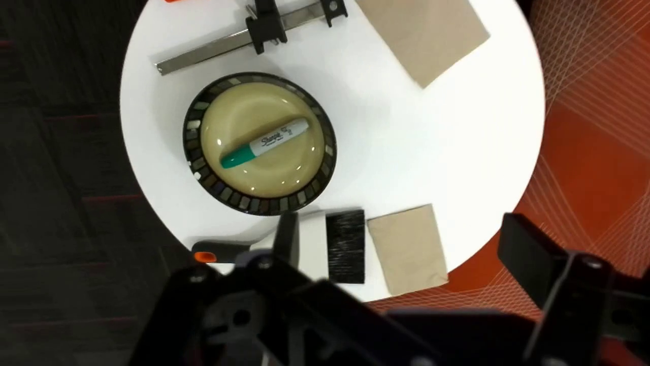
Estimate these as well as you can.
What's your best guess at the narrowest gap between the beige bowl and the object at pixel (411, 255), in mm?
118
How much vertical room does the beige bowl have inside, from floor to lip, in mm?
43
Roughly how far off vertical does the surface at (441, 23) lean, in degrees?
89
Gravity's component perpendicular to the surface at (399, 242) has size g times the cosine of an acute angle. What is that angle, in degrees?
3
